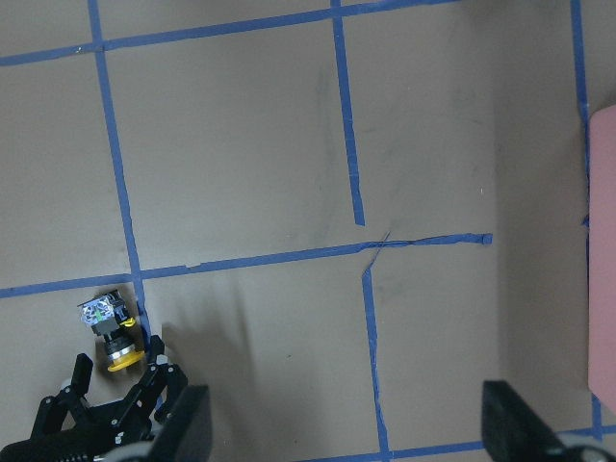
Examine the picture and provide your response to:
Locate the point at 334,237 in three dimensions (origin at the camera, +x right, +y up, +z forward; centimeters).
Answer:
(2.7, -0.5, 46.9)

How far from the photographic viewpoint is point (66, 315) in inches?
19.11

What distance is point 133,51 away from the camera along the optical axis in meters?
0.451

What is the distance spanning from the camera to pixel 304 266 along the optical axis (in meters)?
0.473

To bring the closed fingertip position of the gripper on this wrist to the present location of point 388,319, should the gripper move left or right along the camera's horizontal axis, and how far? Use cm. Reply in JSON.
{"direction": "right", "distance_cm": 7.2}

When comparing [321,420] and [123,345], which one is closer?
[123,345]

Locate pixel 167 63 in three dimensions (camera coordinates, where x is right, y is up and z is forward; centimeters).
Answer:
(-14.3, 17.2, 45.2)

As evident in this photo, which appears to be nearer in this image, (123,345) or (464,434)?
(123,345)

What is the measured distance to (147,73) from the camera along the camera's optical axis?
45.3 cm

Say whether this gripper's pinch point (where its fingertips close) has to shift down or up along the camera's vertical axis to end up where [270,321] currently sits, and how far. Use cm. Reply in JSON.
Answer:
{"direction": "down", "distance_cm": 3.8}

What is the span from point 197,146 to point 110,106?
98 millimetres

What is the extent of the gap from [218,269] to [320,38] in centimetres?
25.9

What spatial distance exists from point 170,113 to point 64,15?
14.3cm

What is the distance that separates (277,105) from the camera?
0.454 m

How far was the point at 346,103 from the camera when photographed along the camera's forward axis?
0.453 m

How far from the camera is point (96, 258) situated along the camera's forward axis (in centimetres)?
47.7

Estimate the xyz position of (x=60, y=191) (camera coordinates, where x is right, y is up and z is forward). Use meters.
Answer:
(-0.262, 0.044, 0.469)

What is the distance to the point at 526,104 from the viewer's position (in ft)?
1.475

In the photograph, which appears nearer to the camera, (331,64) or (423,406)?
(331,64)

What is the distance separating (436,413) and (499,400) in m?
0.394

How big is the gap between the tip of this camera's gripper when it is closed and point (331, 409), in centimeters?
35.7

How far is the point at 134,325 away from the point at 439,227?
1.125 feet

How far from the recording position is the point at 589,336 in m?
0.473

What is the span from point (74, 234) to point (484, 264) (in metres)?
0.435

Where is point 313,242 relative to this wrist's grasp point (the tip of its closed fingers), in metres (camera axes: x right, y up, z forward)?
(-0.008, 0.048, 0.309)
